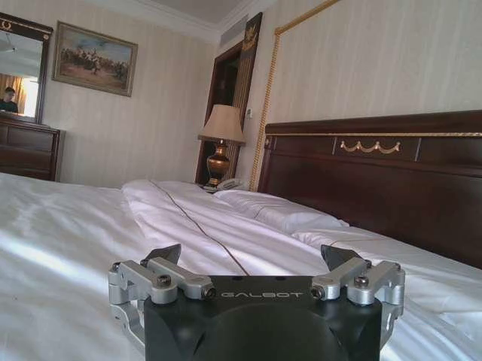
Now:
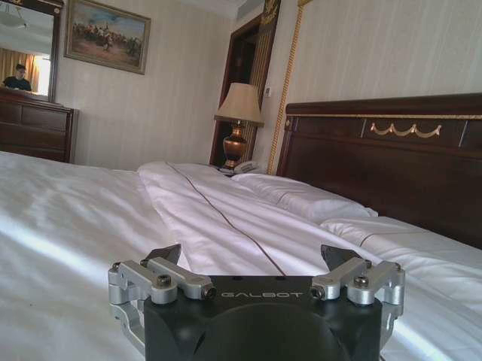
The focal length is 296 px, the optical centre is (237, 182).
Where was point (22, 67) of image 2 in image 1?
[12, 90]
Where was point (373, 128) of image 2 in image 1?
[342, 146]
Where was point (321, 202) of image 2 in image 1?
[296, 215]
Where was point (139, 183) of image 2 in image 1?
[122, 200]
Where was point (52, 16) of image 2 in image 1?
[41, 42]
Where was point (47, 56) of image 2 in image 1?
[35, 78]
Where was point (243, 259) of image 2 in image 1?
[210, 259]
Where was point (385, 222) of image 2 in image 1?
[352, 232]
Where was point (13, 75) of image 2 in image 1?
[2, 98]
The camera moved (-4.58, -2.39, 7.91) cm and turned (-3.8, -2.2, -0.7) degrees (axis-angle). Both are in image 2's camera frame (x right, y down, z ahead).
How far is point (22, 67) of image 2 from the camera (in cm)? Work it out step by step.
In image 1: (12, 90)
Lens distortion: small
Corrected for the turn = (12, 90) rotated by (3.8, 2.2, 0.7) degrees = (26, 68)
Disparity in x = 26 - 22 = 4 px, too small to triangulate
Depth by eye ≈ 287.9 cm
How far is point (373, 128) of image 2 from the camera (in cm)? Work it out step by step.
In image 1: (342, 146)
Lens distortion: small
Corrected for the turn = (342, 146) rotated by (3.8, 2.2, 0.7) degrees = (357, 127)
Disparity in x = 357 - 373 = -16 px
Pixels from centre = 357 - 237 = 120 px
Depth = (focal length · move right - pixels from centre · move ahead) / disparity = (296 · (-4.58) - 120 · 7.91) / (-16) = (-1355.68 - 949.2) / (-16) = -2304.88 / (-16) = 144.1 cm
